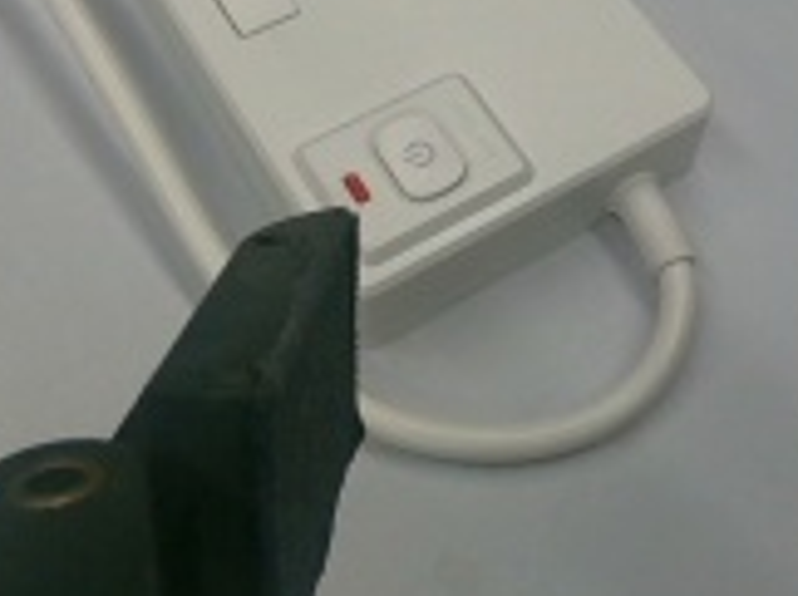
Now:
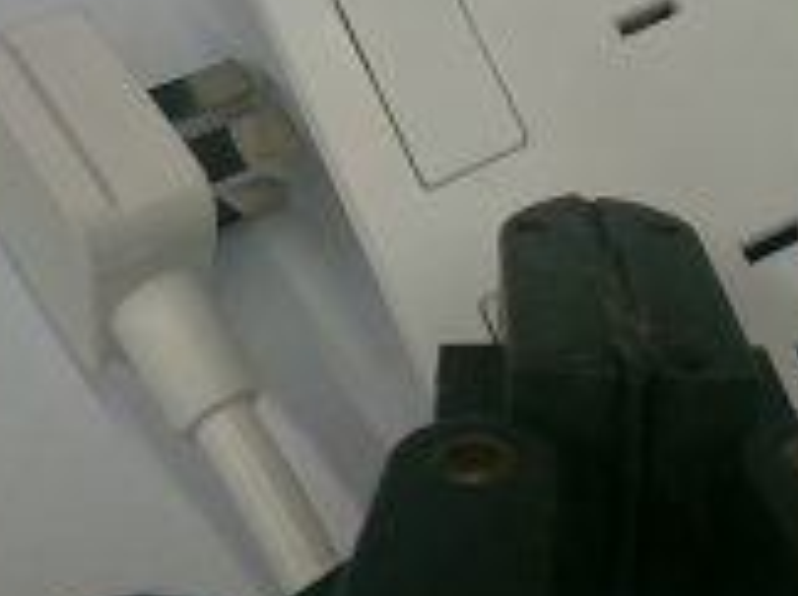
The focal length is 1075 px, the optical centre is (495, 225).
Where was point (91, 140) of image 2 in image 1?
out of view
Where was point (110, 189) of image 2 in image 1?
out of view
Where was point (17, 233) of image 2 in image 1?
out of view
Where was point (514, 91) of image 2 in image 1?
out of view
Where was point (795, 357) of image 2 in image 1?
out of view
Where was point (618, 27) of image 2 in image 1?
out of view
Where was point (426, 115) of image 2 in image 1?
out of view
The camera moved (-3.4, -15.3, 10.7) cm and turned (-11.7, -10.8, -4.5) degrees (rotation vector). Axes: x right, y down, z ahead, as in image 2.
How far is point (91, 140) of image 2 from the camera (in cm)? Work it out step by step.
Same point in image 1: out of view, so can't triangulate
Estimated depth ≈ 11.7 cm
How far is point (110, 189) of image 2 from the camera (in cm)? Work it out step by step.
Same point in image 1: out of view, so can't triangulate
Estimated depth ≈ 11.4 cm
